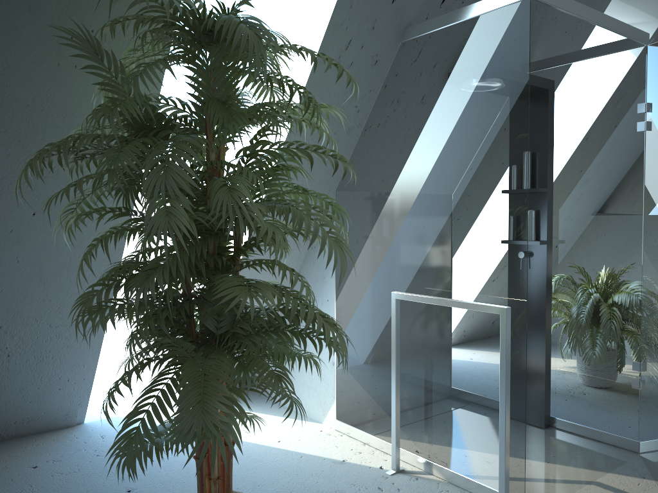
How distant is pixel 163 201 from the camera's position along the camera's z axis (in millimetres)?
1439

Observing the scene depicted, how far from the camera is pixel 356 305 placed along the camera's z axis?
308cm

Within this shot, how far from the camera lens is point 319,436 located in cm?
316

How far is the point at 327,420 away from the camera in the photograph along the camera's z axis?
3.32 m

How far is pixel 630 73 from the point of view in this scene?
9.46 feet

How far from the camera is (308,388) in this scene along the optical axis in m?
3.46

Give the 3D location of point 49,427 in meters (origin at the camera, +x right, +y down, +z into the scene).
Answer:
(-1.59, 1.03, 3.24)

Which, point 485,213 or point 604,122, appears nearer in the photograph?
point 485,213

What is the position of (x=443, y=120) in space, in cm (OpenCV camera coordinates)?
(52, -57, 256)

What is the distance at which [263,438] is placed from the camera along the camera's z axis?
313cm

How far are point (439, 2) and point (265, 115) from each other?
1.47 m

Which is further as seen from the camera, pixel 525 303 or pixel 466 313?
pixel 466 313

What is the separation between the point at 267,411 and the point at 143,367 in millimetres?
1923

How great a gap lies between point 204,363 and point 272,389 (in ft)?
0.67

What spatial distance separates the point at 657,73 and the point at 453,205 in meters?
1.15

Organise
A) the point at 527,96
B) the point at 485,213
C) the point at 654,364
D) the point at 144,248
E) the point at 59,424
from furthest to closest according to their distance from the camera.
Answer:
the point at 59,424
the point at 654,364
the point at 485,213
the point at 527,96
the point at 144,248

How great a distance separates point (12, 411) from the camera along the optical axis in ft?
9.91

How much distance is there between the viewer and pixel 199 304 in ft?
5.57

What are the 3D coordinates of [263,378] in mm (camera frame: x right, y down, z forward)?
(-175, 354, 1528)

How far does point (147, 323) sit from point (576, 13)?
2.11 meters

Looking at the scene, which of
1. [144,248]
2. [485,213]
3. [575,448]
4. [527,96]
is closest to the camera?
[144,248]

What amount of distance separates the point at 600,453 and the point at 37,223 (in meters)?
2.90
